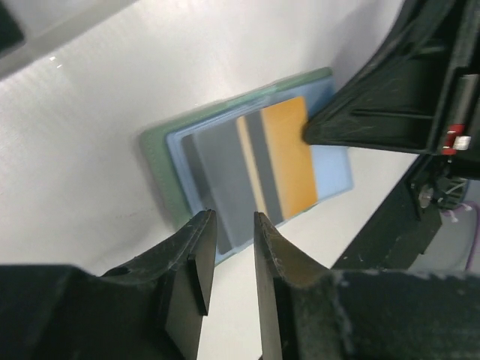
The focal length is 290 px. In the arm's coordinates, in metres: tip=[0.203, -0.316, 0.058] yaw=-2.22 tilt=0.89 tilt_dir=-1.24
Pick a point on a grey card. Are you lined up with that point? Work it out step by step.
Grey card: at (221, 176)
Spot straight below the gripper: (200, 198)
Offset right in the image ~ 0.014 m
Offset up in the image ~ 0.013 m
Image right, in the arm's axes = (cos(yaw), sin(yaw)) = (cos(-2.22), sin(-2.22)) = (-0.605, -0.797)
Image up, in the arm's axes = (-sin(yaw), cos(yaw)) = (0.797, -0.605)
Move = offset right * image right + offset up * image up = 0.014 * (-0.605, -0.797) + 0.013 * (0.797, -0.605) = (0.002, -0.019) m
Target = tip + move = (0.203, -0.316) + (0.002, -0.019) = (0.205, -0.335) m
Distance to move = sqrt(0.002**2 + (-0.019)**2) = 0.019 m
Lined up (within 0.02 m)? 0.019 < 0.02, so yes
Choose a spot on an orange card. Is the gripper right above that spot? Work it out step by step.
Orange card: at (289, 154)
Spot straight below the gripper: (200, 198)
Offset right in the image ~ 0.066 m
Offset up in the image ~ 0.025 m
Image right, in the arm's axes = (cos(yaw), sin(yaw)) = (cos(-2.22), sin(-2.22)) = (-0.605, -0.797)
Image up, in the arm's axes = (-sin(yaw), cos(yaw)) = (0.797, -0.605)
Move = offset right * image right + offset up * image up = 0.066 * (-0.605, -0.797) + 0.025 * (0.797, -0.605) = (-0.020, -0.068) m
Target = tip + move = (0.203, -0.316) + (-0.020, -0.068) = (0.183, -0.384) m
Distance to move = sqrt((-0.020)**2 + (-0.068)**2) = 0.071 m
Lined up (within 0.02 m)? 0.071 >= 0.02, so no
